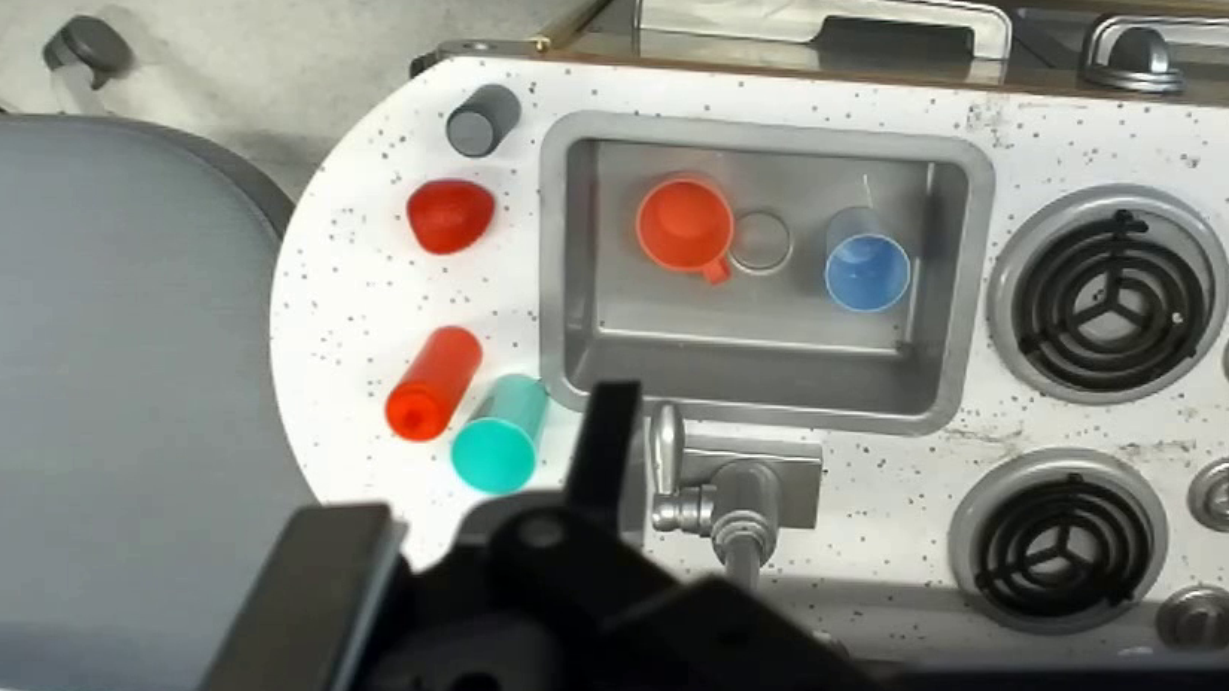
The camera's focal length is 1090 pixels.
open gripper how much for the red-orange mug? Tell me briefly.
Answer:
Roughly 2.3 in.
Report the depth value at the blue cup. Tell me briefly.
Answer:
Somewhere near 25.0 in.
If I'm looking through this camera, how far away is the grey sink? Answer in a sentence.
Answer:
Its depth is about 24.7 in.
